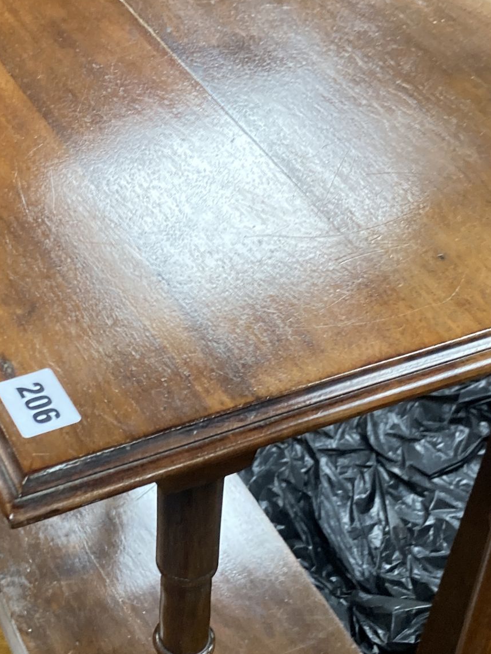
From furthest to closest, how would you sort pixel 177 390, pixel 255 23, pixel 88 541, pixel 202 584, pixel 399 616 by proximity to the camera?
pixel 399 616
pixel 88 541
pixel 255 23
pixel 202 584
pixel 177 390

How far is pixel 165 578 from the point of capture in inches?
28.1

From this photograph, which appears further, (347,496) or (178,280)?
(347,496)

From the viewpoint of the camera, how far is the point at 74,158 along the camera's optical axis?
744mm

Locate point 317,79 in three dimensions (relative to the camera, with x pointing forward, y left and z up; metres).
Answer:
(0.82, -0.05, 0.17)

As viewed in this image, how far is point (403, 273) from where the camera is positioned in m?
0.68

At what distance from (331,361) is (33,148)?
0.26 m

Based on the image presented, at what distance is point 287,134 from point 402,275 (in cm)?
14

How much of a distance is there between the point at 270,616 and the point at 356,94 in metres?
0.63

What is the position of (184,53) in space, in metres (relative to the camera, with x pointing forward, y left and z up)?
(0.84, 0.04, 0.19)

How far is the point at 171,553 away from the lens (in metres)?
0.69

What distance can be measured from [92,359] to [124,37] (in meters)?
0.34

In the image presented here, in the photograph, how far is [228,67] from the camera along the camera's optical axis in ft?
2.73

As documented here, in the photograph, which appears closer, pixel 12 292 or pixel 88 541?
pixel 12 292

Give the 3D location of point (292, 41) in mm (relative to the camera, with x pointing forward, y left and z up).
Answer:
(861, -33, 204)

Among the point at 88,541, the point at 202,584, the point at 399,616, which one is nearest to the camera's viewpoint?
the point at 202,584

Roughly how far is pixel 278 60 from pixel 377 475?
104cm

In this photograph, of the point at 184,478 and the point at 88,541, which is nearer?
the point at 184,478

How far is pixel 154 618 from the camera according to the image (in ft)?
4.00

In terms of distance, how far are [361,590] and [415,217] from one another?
1034 mm

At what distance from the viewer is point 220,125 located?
77 cm

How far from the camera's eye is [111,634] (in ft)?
3.94

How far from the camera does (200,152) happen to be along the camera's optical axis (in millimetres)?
749
